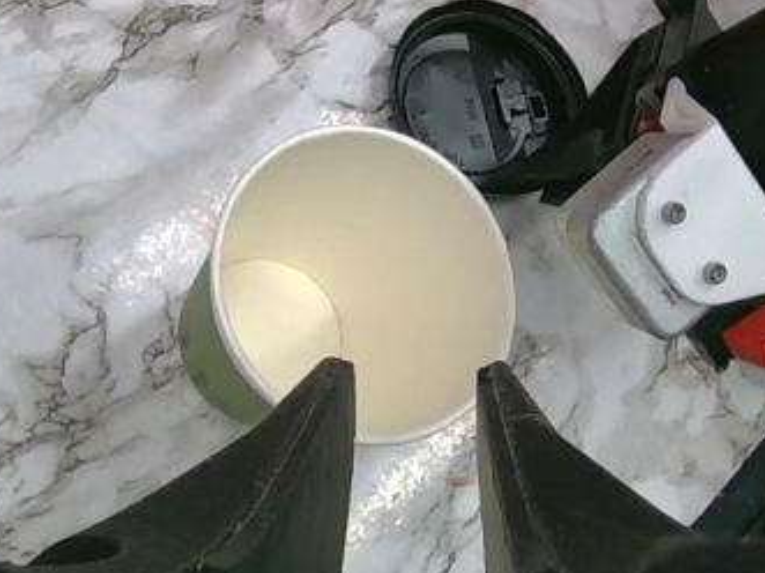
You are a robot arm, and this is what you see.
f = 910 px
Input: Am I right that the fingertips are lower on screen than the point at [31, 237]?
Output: yes
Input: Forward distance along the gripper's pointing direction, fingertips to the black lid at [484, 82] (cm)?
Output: 24.9 centimeters
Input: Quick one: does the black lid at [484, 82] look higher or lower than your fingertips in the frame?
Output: higher
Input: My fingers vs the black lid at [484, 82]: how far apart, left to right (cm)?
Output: 2.1 centimeters right
